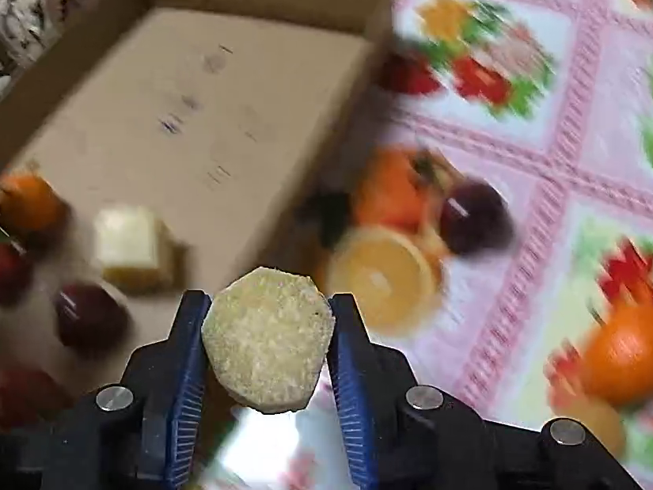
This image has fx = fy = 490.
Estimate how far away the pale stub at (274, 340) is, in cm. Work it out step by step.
Real span ~ 2.8 cm
Endpoints: (206, 317), (324, 358)
Apparent span = sqrt((324 - 206)**2 + (358 - 317)**2) = 125 px
Depth = focal length * real span / apparent span = 490 * 2.8 / 125 = 11.0 cm
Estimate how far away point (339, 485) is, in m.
0.143
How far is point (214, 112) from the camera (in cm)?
26.1
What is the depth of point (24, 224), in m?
0.222
